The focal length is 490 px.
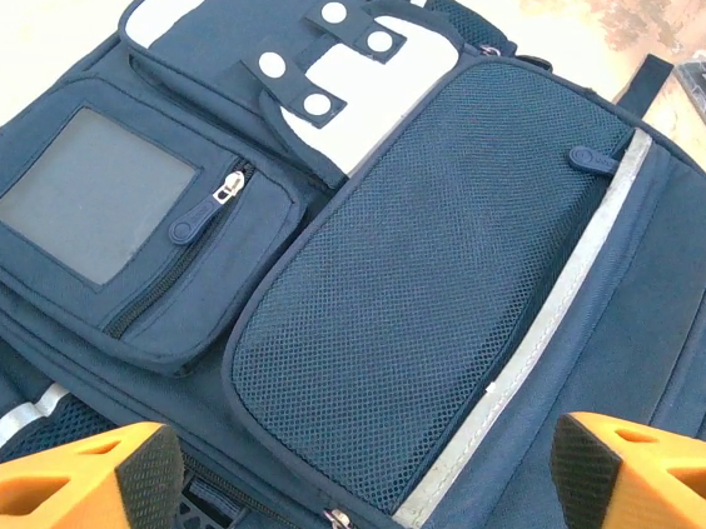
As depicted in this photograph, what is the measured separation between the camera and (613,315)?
21.2cm

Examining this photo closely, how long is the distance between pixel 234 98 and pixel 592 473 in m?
0.25

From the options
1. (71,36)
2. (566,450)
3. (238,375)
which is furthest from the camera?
(71,36)

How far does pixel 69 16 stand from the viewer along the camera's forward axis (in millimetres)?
391

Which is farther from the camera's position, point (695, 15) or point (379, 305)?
point (695, 15)

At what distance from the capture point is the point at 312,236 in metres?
0.22

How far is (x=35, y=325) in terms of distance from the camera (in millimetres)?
225

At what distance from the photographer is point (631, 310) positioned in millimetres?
212

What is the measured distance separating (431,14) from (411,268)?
0.561 feet

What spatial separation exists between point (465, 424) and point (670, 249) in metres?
0.13

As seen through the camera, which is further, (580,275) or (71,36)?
(71,36)

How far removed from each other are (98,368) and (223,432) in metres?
0.07

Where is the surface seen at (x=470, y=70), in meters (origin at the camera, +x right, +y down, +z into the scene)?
(0.065, -0.107, 0.270)

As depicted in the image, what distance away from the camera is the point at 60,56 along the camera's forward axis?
0.37 m

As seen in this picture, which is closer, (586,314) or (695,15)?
(586,314)

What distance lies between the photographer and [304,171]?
25.2cm

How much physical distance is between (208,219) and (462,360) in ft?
0.45

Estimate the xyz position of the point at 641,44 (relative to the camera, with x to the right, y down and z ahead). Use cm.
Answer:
(26.2, -20.0, 43.9)

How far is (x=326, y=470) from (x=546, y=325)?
0.11m

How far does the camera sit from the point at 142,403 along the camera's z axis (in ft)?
0.69

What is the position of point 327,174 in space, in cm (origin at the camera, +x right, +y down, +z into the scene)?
(-1.3, -4.4, 24.2)

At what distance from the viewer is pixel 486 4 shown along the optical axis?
447mm

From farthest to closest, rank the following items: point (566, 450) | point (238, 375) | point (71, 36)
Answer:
point (71, 36)
point (238, 375)
point (566, 450)
